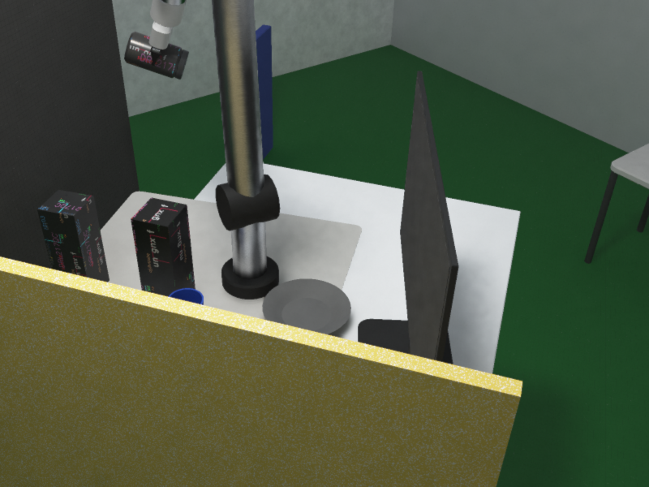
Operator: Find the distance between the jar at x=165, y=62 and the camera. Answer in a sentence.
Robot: In camera coordinates, the jar at x=165, y=62 has a depth of 5.5 feet.
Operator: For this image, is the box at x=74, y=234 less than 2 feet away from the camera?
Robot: Nope.
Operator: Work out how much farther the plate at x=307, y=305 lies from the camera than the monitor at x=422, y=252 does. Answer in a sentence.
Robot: Measured from the camera, the plate at x=307, y=305 sits behind the monitor at x=422, y=252 by 1.1 feet.
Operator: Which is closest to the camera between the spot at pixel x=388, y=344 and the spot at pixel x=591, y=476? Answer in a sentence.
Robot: In the comparison between the spot at pixel x=388, y=344 and the spot at pixel x=591, y=476, the closer to the camera is the spot at pixel x=388, y=344.
